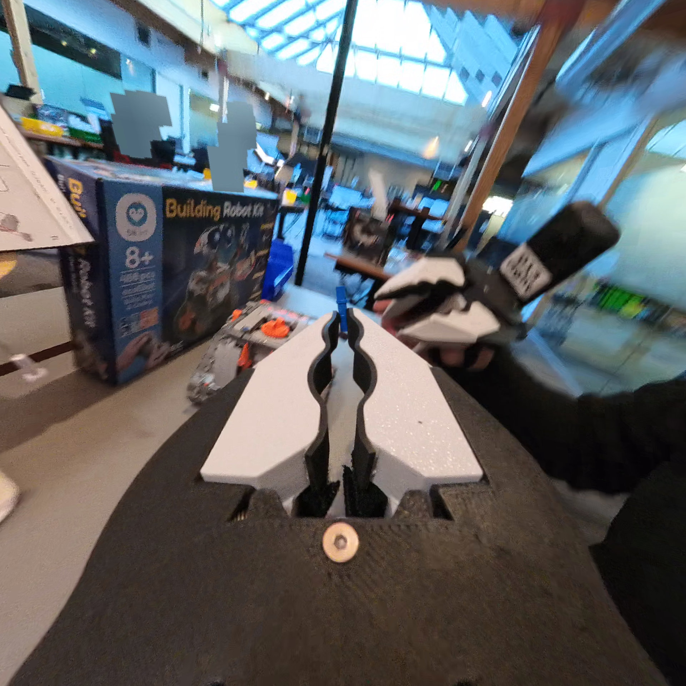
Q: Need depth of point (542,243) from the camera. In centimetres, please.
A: About 23.3cm from the camera.
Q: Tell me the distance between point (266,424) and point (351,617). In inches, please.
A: It comes to 1.7in.
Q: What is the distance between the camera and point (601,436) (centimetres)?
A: 35.0cm from the camera.
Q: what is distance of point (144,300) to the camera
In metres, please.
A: It's roughly 0.323m from the lens.
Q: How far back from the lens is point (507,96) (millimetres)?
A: It's about 3987mm away.
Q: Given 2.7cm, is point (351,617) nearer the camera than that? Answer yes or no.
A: no
